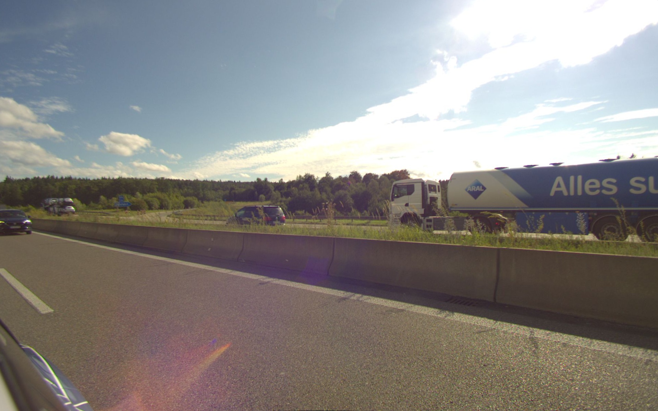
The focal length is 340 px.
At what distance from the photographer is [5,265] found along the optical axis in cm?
985

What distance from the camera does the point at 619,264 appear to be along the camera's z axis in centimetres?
459

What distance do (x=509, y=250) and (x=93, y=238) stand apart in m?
20.9

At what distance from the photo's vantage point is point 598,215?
43.6ft

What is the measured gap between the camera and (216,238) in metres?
11.1

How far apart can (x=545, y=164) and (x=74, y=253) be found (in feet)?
64.4

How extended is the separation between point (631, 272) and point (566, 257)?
0.71 meters

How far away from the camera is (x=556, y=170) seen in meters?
14.5

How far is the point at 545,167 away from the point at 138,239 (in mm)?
18178

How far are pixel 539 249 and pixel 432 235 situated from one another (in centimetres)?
252

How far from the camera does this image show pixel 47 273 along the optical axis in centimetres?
835

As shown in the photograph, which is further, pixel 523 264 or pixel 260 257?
pixel 260 257

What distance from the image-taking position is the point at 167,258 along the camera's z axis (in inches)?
426

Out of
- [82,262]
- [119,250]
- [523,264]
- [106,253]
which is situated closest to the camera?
[523,264]

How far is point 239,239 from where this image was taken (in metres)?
10.3

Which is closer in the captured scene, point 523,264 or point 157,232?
point 523,264

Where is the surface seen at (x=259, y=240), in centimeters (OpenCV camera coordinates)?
(-183, 101, 967)

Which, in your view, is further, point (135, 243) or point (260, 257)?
point (135, 243)

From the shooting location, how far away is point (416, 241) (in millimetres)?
7730

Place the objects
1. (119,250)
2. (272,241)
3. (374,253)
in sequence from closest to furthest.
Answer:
(374,253) → (272,241) → (119,250)

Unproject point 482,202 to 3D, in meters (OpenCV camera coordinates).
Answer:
(7.58, -0.08, 16.39)

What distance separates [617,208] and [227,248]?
47.5 ft

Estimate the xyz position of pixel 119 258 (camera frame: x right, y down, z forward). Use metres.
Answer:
(-6.80, 1.73, 11.33)
